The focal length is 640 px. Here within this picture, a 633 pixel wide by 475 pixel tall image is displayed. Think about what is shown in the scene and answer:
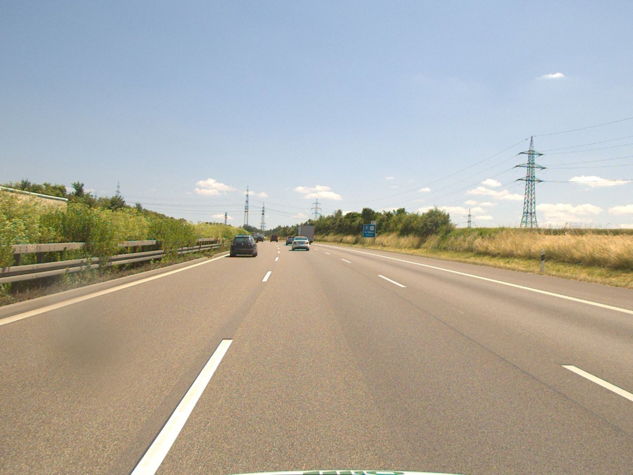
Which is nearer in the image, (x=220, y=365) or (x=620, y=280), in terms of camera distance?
(x=220, y=365)

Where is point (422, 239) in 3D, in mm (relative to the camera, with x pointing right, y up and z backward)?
(11943, -180, -71995)

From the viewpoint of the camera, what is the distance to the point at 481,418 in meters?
5.31

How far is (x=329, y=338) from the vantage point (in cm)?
956

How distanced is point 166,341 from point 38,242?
9.28 metres

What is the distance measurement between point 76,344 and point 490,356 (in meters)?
5.58

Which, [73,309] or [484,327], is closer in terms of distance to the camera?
[484,327]

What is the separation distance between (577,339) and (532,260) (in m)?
28.2

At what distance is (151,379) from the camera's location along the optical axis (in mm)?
6683

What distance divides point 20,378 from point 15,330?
148 inches

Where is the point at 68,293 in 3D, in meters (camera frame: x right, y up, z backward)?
(-5.74, -1.23, -14.83)

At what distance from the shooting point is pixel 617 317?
495 inches

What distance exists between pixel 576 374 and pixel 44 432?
5.50 metres

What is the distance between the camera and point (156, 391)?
20.5ft

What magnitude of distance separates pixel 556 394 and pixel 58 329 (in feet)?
24.6

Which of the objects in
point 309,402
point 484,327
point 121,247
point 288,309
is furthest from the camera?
point 121,247

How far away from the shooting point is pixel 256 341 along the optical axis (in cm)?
928

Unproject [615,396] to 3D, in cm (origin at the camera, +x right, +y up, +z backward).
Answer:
(289, -147, -617)

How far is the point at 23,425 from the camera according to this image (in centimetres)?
502

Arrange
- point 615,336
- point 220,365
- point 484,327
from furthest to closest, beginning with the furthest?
point 484,327 → point 615,336 → point 220,365

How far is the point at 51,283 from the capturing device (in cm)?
1612

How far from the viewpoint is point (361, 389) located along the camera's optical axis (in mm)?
6332

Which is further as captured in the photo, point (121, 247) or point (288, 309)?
point (121, 247)
